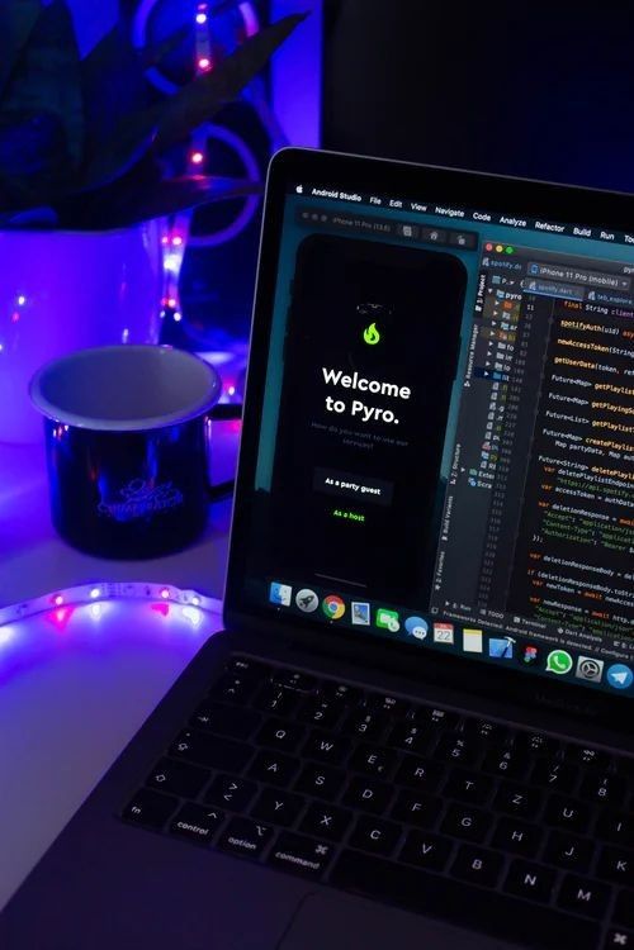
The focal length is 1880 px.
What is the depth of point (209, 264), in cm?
93.6
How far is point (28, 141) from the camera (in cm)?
82.7
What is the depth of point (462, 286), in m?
0.706
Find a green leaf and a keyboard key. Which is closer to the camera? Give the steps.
Green leaf: pixel (181, 108), depth ≈ 81.8 cm
Keyboard key: pixel (211, 751), depth ≈ 68.7 cm
Depths: 68.7 < 81.8
Closer: keyboard key
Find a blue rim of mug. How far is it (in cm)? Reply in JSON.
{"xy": [133, 422], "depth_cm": 78.2}
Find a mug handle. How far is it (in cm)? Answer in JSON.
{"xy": [223, 417], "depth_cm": 88.1}
